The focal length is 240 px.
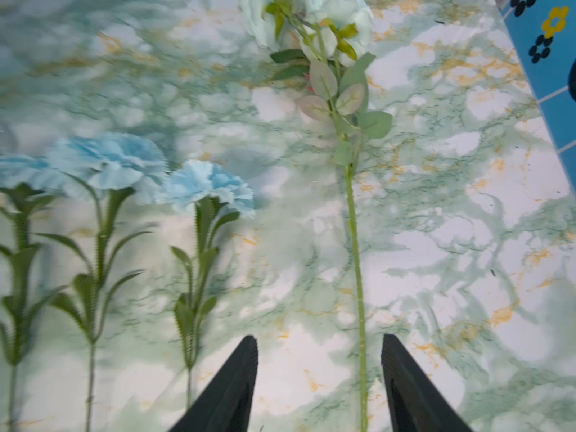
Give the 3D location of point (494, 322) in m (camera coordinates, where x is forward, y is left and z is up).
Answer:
(0.202, -0.188, -0.091)

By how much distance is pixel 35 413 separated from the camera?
19.6cm

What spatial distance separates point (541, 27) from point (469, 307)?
382 mm

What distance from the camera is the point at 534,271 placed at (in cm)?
21.2

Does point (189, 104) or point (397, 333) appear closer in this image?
point (397, 333)

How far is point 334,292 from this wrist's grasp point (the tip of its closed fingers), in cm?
12.1

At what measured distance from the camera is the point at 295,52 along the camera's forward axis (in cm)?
27.1

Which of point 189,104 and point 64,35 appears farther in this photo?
point 64,35

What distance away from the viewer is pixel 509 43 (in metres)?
0.29

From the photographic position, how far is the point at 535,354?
0.637 ft

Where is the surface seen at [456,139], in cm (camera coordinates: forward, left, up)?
(25.0, -18.9, 8.0)

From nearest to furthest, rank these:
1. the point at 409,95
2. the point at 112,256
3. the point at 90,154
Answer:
the point at 90,154, the point at 112,256, the point at 409,95

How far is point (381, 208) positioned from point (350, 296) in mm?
84

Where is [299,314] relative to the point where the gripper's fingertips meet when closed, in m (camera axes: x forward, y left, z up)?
(0.112, 0.000, -0.030)

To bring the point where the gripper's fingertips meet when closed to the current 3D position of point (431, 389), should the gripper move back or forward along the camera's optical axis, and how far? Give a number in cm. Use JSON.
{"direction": "back", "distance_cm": 3.1}

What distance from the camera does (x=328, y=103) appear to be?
0.697 feet

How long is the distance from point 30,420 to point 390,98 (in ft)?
1.32

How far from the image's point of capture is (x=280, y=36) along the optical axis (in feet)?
0.88

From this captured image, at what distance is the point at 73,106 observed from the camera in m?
0.26

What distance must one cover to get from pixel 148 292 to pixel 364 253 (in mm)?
189

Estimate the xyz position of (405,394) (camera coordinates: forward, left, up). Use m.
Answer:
(0.069, -0.035, -0.049)

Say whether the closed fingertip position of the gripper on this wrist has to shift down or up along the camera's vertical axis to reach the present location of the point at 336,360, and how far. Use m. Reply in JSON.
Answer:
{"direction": "down", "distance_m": 0.062}

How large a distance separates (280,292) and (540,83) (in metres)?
0.44

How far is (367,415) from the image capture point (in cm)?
18.7

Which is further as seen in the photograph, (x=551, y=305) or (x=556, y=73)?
(x=556, y=73)

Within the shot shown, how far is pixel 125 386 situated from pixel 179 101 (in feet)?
0.79

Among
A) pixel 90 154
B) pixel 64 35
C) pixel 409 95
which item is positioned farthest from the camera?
pixel 64 35
